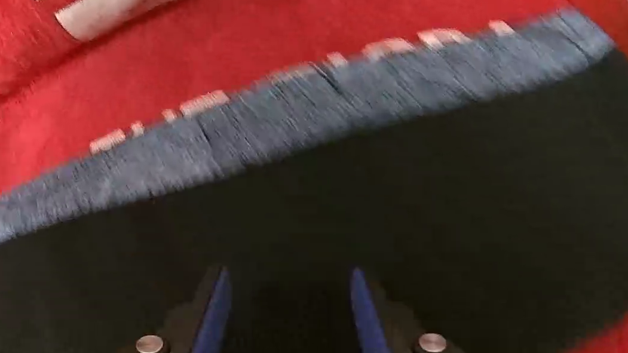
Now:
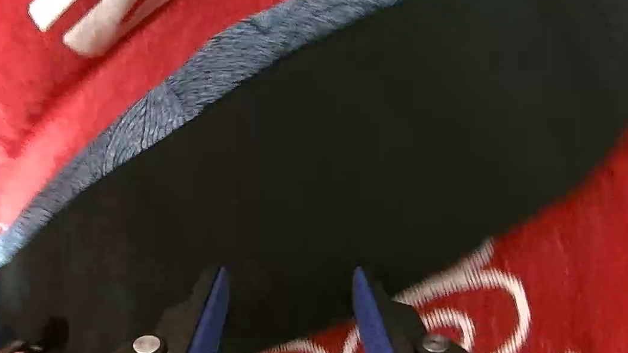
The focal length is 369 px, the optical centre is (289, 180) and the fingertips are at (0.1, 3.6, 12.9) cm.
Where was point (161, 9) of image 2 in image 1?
[175, 3]
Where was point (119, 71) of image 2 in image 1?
[112, 67]
